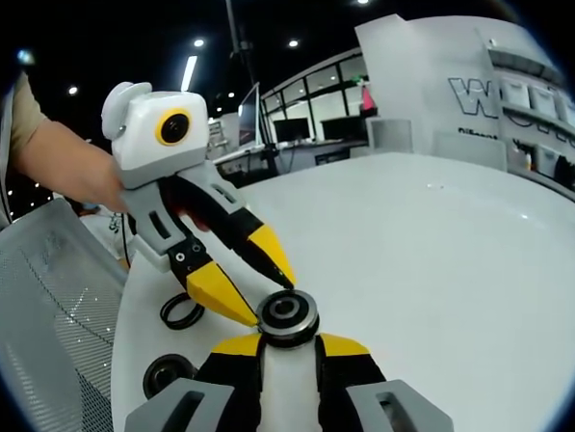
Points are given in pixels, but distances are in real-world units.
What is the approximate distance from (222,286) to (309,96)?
4443mm

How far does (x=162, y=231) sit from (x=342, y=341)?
0.126m

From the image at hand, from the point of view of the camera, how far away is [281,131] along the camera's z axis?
247.9 cm

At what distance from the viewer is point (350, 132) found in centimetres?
282.6

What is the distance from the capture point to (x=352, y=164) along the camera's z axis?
71.5 centimetres

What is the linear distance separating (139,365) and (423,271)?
25.2 centimetres

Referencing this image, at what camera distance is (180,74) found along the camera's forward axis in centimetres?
242.9

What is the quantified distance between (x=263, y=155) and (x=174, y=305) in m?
0.706

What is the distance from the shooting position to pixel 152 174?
11.8 cm

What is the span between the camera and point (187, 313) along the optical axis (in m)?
0.149

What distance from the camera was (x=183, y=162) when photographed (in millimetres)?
137

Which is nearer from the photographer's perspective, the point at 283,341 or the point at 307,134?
the point at 283,341

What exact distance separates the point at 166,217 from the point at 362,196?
0.327 m

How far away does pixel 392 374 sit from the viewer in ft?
0.248

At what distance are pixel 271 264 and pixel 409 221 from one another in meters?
0.206

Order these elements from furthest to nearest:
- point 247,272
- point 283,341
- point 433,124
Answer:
point 433,124 > point 247,272 > point 283,341

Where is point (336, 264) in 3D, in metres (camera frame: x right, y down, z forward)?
(0.047, 0.046, 0.185)

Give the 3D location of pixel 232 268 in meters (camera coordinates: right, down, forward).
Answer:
(-0.059, 0.056, 0.208)

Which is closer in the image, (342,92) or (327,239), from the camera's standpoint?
(327,239)

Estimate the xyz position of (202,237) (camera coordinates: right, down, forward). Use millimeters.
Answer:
(-136, 33, 306)

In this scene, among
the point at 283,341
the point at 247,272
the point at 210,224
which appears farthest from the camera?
the point at 247,272

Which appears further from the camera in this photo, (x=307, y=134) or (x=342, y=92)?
(x=342, y=92)

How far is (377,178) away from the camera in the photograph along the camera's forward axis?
47.0cm
